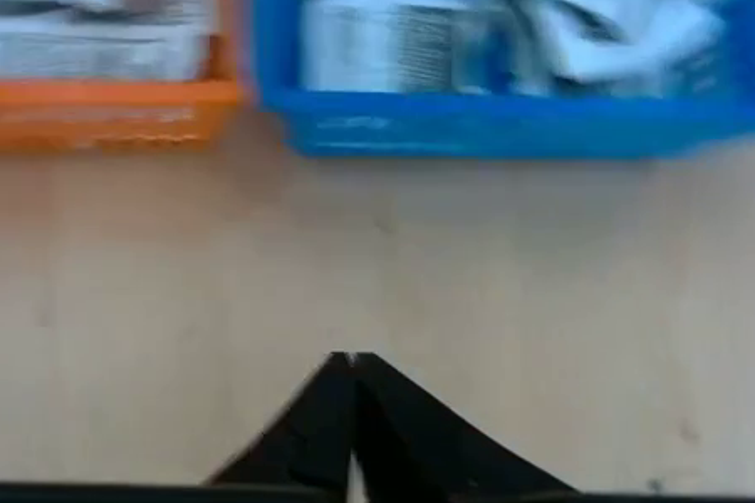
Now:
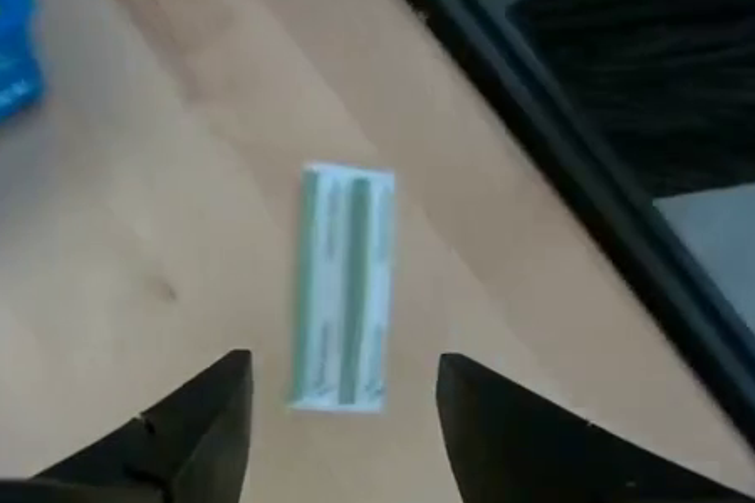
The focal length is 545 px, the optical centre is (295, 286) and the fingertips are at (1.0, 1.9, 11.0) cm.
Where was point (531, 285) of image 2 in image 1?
out of view
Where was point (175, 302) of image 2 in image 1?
[693, 445]
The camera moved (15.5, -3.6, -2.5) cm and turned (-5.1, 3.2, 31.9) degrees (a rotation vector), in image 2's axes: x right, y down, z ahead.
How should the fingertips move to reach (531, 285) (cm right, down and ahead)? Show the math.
Same point in image 1: out of view, so can't triangulate
Depth ≈ 23.3 cm
Right of the camera = (x - centre x) · depth / focal length = (531 - 295) · 23.3 / 545 = 10.1 cm
Down from the camera = (y - centre y) · depth / focal length = (285 - 286) · 23.3 / 545 = 0.0 cm
From the fingertips = (right, down, depth) - fingertips = (10.1, 0.0, 23.3) - (1.0, 1.9, 11.0) = (9.1, -1.9, 12.3) cm
If I closed now, would that point be between the fingertips? no
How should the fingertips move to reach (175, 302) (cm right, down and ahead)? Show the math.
Same point in image 1: (693, 445)
Lens distortion: small
Corrected for the turn = (693, 445) rotated by (5.1, -3.2, -31.9) degrees = (658, 177)
Parallax in x = 658 - 175 = 483 px
Pixels from centre = 658 - 295 = 363 px
Depth = (focal length · move right - pixels from centre · move ahead) / parallax = (545 · 15.5 - 363 · (-2.5)) / 483 = (8447.5 - (-907.5)) / 483 = 9355 / 483 = 19.4 cm
Right of the camera = (x - centre x) · depth / focal length = (175 - 295) · 19.4 / 545 = -4.3 cm
Down from the camera = (y - centre y) · depth / focal length = (302 - 286) · 19.4 / 545 = 0.6 cm
From the fingertips = (right, down, depth) - fingertips = (-4.3, 0.6, 19.4) - (1.0, 1.9, 11.0) = (-5.3, -1.3, 8.4) cm
If I closed now, would that point be between the fingertips? no
